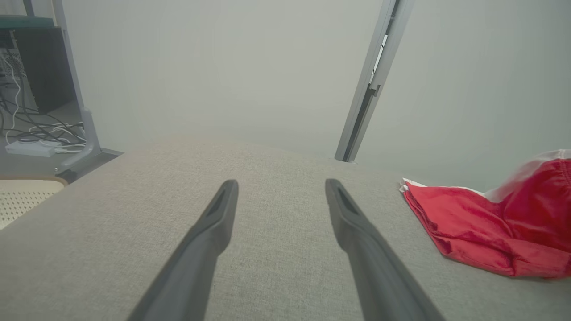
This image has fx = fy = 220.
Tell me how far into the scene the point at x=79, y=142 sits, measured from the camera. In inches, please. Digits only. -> 41.9
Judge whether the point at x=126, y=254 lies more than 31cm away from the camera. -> no
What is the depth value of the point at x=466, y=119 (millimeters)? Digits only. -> 668
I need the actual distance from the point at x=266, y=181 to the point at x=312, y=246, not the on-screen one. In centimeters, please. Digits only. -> 13.4
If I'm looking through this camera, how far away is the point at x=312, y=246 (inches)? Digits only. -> 9.5
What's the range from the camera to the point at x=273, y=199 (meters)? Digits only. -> 0.302
